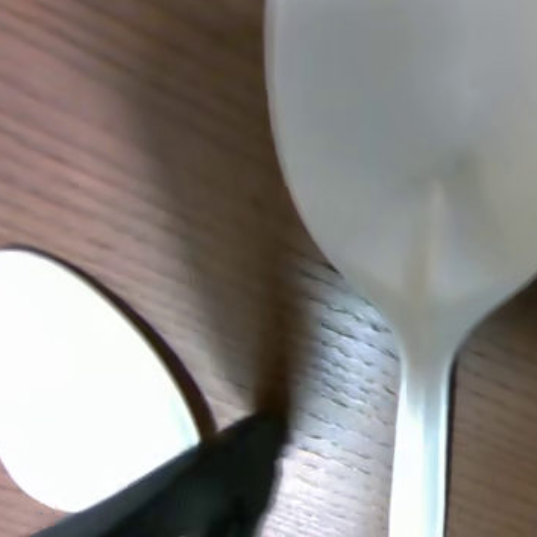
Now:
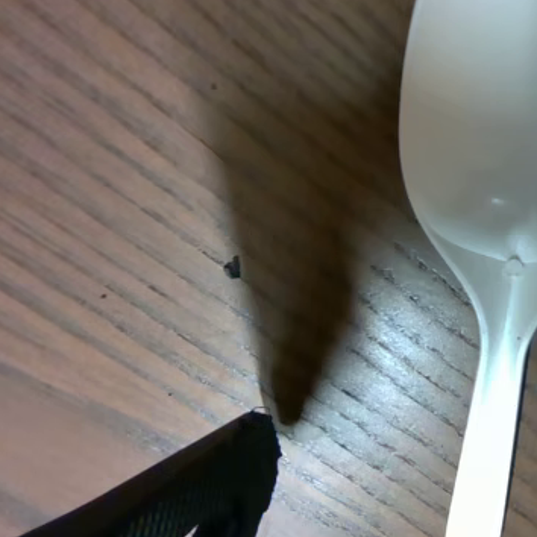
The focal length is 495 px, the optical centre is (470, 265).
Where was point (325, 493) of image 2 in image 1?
out of view
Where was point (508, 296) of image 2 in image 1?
moved
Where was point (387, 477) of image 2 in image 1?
out of view
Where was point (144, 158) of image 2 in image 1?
out of view
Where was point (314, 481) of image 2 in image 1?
out of view
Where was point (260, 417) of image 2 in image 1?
on the gripper
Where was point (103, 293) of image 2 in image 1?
out of view
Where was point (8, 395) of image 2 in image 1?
out of view
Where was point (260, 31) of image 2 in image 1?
out of view
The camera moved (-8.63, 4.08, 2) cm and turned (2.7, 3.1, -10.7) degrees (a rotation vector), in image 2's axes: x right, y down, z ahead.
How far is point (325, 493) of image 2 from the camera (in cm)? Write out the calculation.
Match in image 1: out of view, so can't triangulate
Depth by eye: about 10.7 cm
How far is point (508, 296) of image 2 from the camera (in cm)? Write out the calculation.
Match in image 1: it moved, so can't triangulate
Depth by eye: about 8.1 cm
